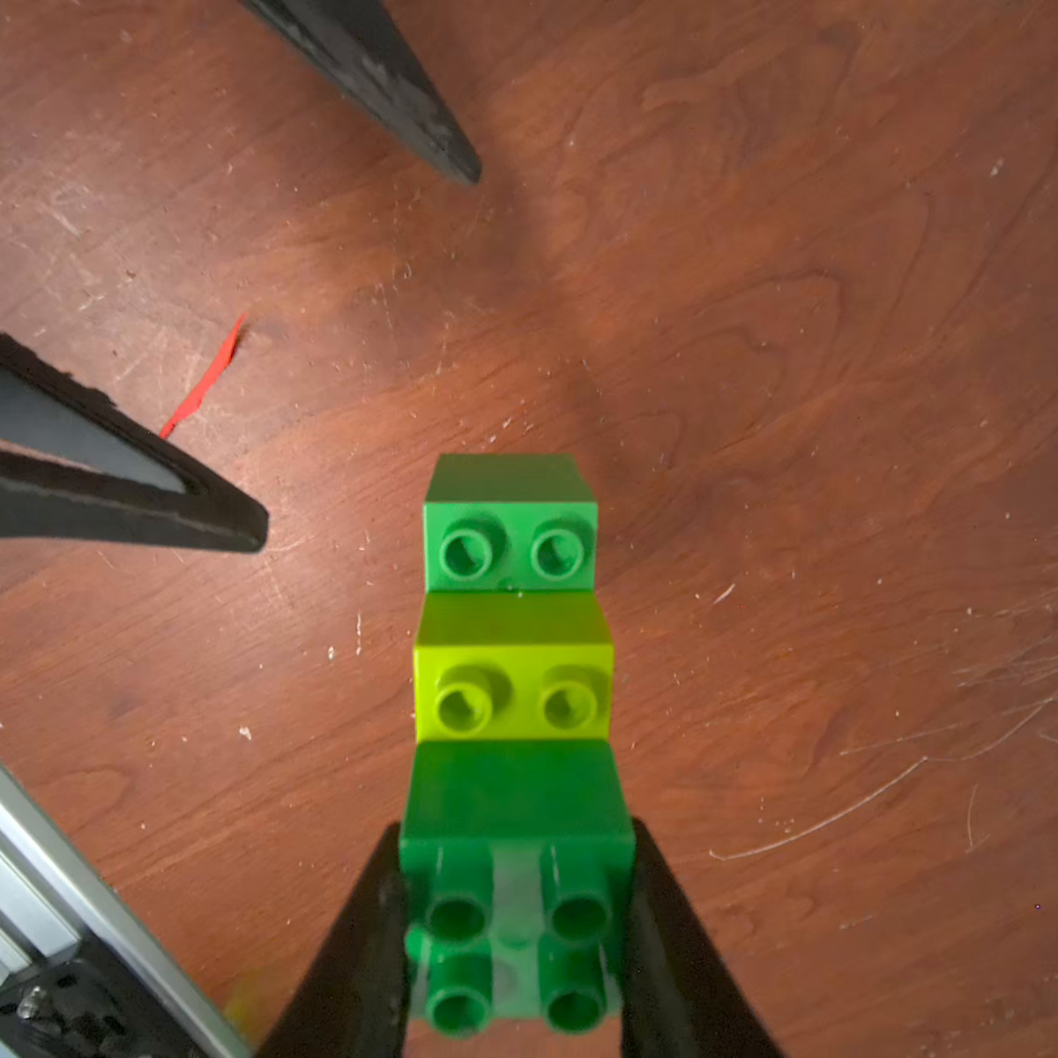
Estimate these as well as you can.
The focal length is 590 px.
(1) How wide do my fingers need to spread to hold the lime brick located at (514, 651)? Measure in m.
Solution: 0.032
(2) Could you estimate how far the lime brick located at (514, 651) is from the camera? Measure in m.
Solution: 0.094
